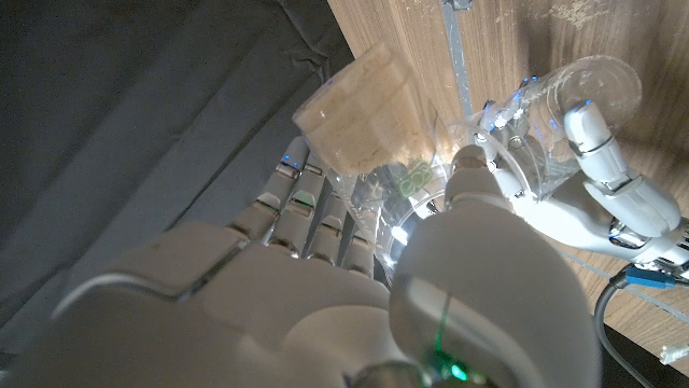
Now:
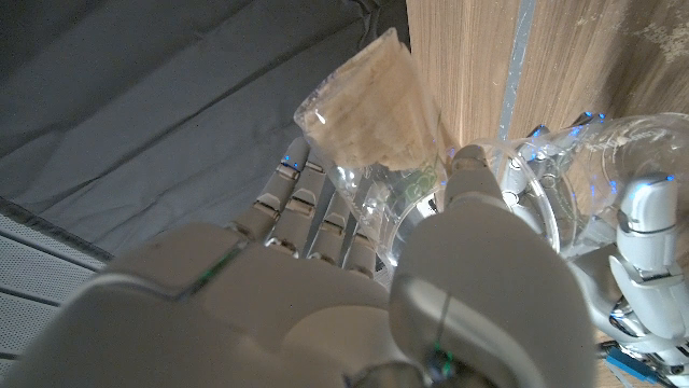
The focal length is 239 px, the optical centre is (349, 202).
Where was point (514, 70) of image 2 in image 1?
[459, 71]
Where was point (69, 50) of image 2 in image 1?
[63, 190]
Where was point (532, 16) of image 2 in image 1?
[458, 26]
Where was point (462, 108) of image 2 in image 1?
hidden
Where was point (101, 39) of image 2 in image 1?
[91, 170]
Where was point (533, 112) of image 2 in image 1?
[489, 99]
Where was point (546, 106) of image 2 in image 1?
[497, 90]
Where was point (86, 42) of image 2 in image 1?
[78, 178]
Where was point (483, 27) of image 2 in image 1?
[421, 46]
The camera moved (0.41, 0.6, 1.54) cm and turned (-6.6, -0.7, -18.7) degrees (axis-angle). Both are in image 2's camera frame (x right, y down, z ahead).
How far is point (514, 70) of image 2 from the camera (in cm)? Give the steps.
In image 1: (459, 71)
Lens distortion: small, but non-square pixels can throw off triangulation
Estimated depth ≈ 30.8 cm
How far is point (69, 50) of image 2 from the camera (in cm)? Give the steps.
In image 1: (63, 190)
Lens distortion: small, but non-square pixels can throw off triangulation
Estimated depth ≈ 35.5 cm
